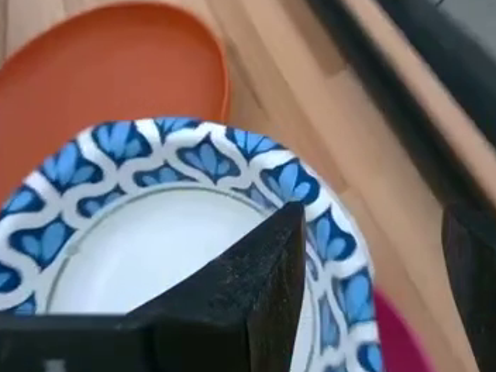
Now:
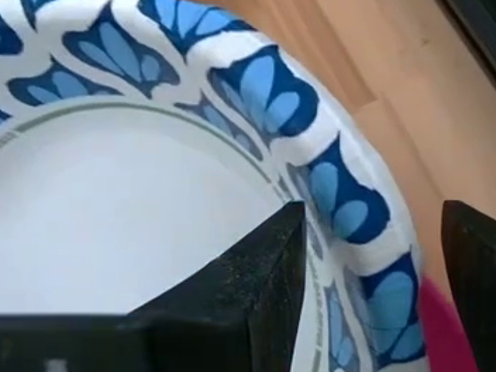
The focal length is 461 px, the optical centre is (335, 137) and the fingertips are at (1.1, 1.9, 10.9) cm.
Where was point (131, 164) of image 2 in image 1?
[195, 225]
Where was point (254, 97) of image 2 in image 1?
[286, 185]
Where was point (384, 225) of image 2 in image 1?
[354, 251]
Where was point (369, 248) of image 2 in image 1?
[346, 264]
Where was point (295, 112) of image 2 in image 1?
[307, 193]
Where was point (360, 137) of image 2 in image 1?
[342, 207]
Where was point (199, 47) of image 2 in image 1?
[257, 158]
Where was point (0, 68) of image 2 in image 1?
[133, 165]
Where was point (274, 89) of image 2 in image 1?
[297, 181]
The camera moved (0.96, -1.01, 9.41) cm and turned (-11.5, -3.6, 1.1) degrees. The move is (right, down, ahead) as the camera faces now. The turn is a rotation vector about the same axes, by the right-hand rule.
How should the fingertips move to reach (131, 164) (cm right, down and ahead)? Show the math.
Same point in image 1: (195, 225)
Lens distortion: small
Corrected for the turn = (195, 225) rotated by (11.5, 3.6, -1.1) degrees = (229, 133)
Disparity in x = 229 - 131 = 98 px
Pixels from centre = 229 - 335 = -106 px
Depth = (focal length * move right - pixels from centre * move ahead) / disparity = (461 * 0.96 - (-106) * 9.41) / 98 = (442.56 - (-997.46)) / 98 = 1440.02 / 98 = 14.7 cm
Right of the camera = (x - centre x) * depth / focal length = (131 - 335) * 14.7 / 461 = -6.5 cm
Down from the camera = (y - centre y) * depth / focal length = (164 - 137) * 14.7 / 461 = 0.9 cm
Offset = (right, down, depth) - fingertips = (-6.5, 0.9, 14.7) - (1.1, 1.9, 10.9) = (-7.6, -1.0, 3.8) cm
Between the fingers? no
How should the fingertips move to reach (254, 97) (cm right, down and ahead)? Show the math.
Same point in image 1: (286, 185)
Lens distortion: small
Corrected for the turn = (286, 185) rotated by (11.5, 3.6, -1.1) degrees = (315, 93)
Disparity in x = 315 - 254 = 61 px
Pixels from centre = 315 - 335 = -20 px
Depth = (focal length * move right - pixels from centre * move ahead) / disparity = (461 * 0.96 - (-20) * 9.41) / 61 = (442.56 - (-188.2)) / 61 = 630.76 / 61 = 10.3 cm
Right of the camera = (x - centre x) * depth / focal length = (254 - 335) * 10.3 / 461 = -1.8 cm
Down from the camera = (y - centre y) * depth / focal length = (97 - 137) * 10.3 / 461 = -0.9 cm
Offset = (right, down, depth) - fingertips = (-1.8, -0.9, 10.3) - (1.1, 1.9, 10.9) = (-2.9, -2.8, -0.6) cm
Between the fingers? no
